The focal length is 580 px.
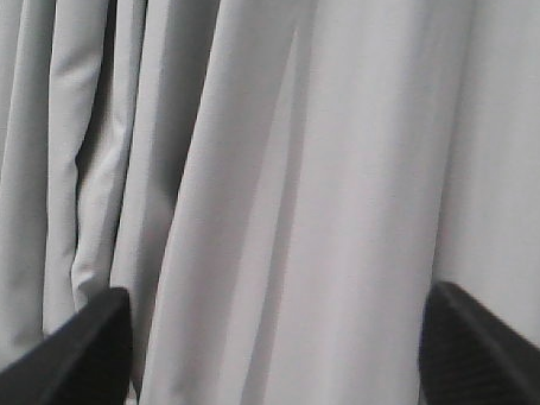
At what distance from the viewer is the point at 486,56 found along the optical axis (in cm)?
56.8

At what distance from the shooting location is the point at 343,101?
23.49 inches

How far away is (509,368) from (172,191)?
0.550m

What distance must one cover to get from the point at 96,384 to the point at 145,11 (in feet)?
1.801

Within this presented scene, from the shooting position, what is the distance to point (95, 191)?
1.959 ft

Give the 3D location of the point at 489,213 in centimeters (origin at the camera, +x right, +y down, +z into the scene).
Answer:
(21.9, 1.0, 57.7)

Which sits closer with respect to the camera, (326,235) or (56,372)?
(56,372)

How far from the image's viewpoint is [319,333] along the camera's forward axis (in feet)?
2.046

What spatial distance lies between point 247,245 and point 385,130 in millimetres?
196

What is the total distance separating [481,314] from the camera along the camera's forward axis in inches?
3.85

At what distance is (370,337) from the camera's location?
0.584 m

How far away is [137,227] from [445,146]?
321 millimetres

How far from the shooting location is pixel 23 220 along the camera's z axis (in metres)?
0.633

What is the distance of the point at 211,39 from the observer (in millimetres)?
602

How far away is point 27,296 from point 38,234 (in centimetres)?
6.9

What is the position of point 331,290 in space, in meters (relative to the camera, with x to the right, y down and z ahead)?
(0.065, 0.091, 0.613)

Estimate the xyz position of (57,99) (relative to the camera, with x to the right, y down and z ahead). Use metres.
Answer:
(-0.216, -0.105, 0.594)

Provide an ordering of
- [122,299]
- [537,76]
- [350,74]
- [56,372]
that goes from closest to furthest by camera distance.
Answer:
[56,372] < [122,299] < [537,76] < [350,74]

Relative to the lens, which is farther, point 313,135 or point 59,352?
point 313,135

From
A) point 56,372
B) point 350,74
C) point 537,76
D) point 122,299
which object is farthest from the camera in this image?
point 350,74

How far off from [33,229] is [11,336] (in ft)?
0.395

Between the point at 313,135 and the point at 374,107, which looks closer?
the point at 374,107

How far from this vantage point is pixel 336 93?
1.971 ft
